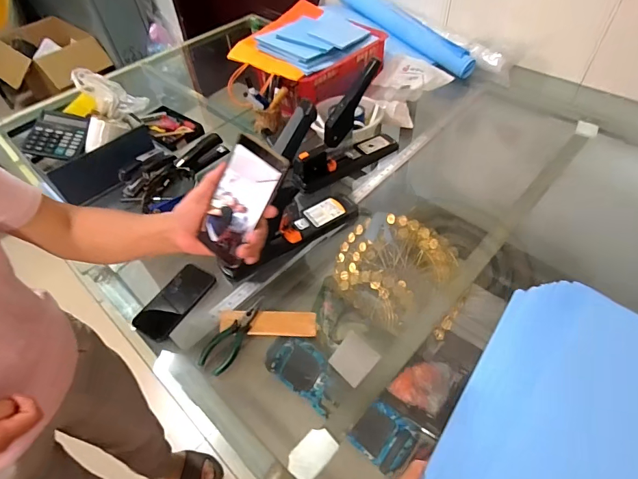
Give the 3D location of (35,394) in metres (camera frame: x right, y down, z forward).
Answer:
(-0.446, 0.244, 0.620)

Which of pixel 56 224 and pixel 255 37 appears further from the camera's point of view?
pixel 255 37

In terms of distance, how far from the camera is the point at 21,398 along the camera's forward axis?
0.547 metres

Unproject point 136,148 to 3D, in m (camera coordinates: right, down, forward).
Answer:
(-0.471, -0.234, 1.015)

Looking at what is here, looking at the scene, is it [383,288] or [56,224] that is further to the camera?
[383,288]

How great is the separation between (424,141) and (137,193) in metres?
0.782

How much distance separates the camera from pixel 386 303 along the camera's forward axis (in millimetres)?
1500

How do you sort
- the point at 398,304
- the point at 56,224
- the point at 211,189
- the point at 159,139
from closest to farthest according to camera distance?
the point at 211,189 → the point at 56,224 → the point at 159,139 → the point at 398,304

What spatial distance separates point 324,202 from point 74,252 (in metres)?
0.499

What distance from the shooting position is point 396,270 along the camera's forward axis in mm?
1643

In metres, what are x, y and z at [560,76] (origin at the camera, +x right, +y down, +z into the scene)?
(0.770, -0.519, 1.255)

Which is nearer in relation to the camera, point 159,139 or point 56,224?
point 56,224

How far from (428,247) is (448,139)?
54.6 cm

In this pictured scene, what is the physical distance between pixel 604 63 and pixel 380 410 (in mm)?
1338

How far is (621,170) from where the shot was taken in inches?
58.24

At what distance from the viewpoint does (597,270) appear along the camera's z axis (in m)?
1.702

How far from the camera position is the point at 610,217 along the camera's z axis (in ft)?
5.181

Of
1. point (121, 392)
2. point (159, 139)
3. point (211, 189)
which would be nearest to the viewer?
point (211, 189)

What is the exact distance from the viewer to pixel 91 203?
3.181ft

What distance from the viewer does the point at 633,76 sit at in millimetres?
1208

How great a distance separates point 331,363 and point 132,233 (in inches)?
40.99

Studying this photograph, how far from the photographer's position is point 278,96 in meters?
1.068

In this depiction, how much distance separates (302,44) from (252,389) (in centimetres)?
119.8
